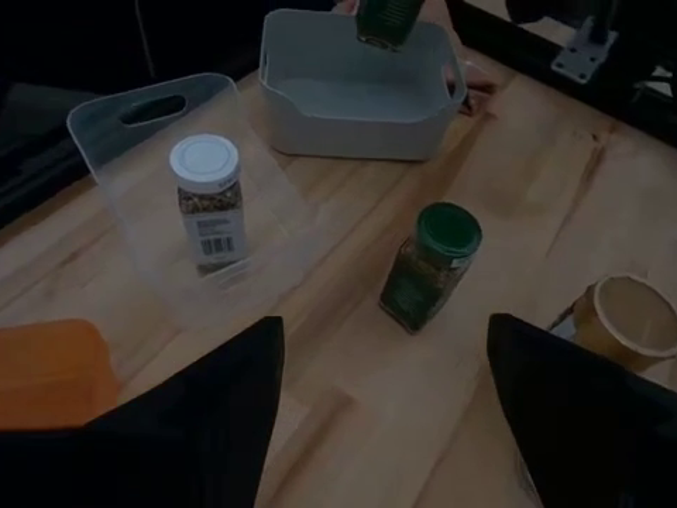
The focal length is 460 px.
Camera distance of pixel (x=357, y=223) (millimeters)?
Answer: about 430 mm
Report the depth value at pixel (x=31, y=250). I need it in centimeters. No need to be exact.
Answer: about 37 cm
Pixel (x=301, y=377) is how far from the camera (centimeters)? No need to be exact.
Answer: about 34 cm
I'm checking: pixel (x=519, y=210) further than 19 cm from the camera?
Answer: yes
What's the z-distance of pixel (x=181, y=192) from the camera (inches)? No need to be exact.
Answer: about 12 in
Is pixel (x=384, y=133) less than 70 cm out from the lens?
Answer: yes
